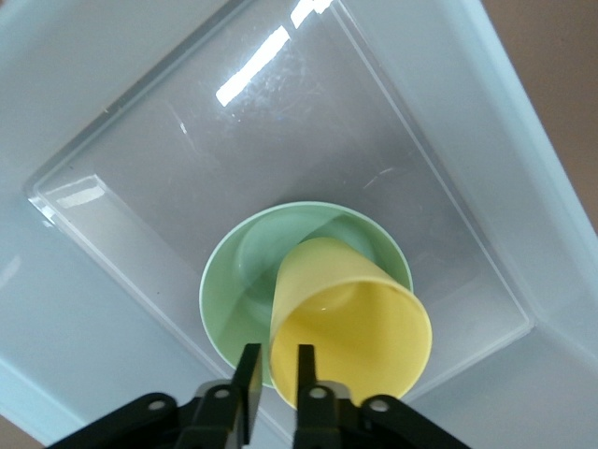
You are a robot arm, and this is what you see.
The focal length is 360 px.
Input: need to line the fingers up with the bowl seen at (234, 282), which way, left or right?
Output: Left
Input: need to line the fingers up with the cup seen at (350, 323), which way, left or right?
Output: Right
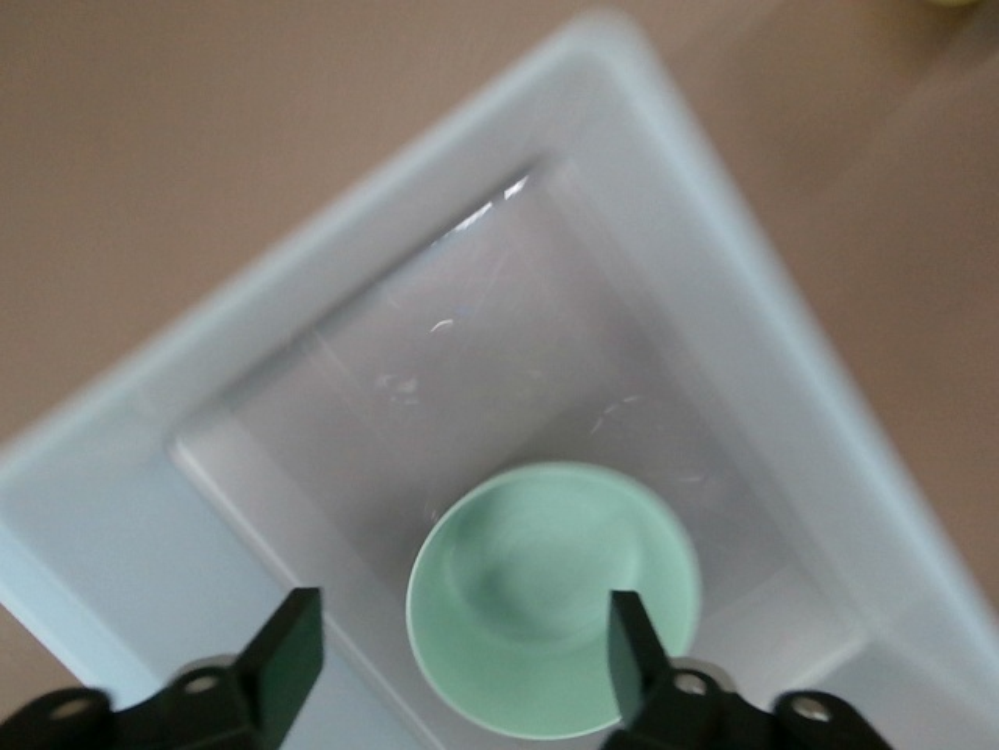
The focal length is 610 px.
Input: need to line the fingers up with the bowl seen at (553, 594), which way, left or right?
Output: Right
